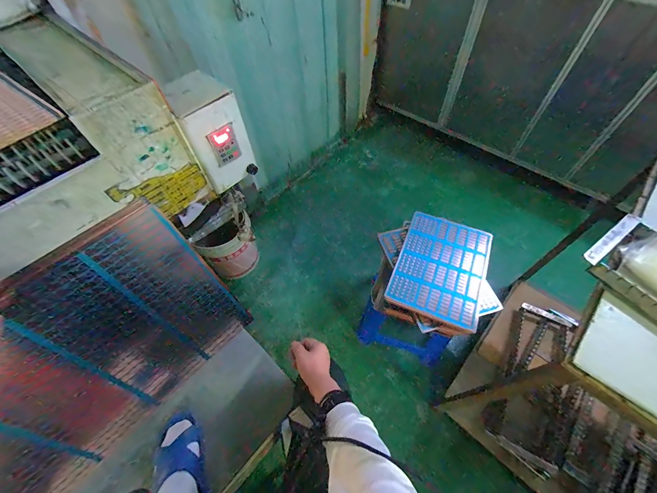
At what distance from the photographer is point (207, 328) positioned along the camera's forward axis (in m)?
0.757

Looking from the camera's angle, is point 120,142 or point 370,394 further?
point 370,394

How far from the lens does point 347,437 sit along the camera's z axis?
0.377 meters

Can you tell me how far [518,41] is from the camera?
4.241 ft

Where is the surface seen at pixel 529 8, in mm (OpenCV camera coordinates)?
(858, -1017, 1201)

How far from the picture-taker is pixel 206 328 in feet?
2.480

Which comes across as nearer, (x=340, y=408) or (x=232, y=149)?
(x=340, y=408)

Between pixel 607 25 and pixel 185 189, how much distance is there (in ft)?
5.491

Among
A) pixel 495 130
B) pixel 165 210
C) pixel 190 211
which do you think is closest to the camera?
pixel 165 210

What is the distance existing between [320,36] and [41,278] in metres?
1.382

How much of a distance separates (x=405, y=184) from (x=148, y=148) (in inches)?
62.74

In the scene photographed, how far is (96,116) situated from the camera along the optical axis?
451mm

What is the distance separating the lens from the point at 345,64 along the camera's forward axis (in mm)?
1531

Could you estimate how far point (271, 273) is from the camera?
4.995 feet

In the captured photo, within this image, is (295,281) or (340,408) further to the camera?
(295,281)

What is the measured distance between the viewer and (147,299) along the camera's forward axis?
641mm

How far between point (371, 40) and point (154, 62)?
1224mm

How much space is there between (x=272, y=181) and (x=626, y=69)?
1.670 m

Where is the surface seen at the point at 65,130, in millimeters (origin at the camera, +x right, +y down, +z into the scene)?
(-530, -233, 566)

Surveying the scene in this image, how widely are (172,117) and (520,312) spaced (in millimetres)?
1342

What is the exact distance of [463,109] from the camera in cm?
163.9

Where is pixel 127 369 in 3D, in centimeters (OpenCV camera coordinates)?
(-47.5, 29.1, 66.4)

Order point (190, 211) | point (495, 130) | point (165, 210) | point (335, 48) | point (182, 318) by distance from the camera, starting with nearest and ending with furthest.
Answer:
point (165, 210) → point (182, 318) → point (190, 211) → point (335, 48) → point (495, 130)
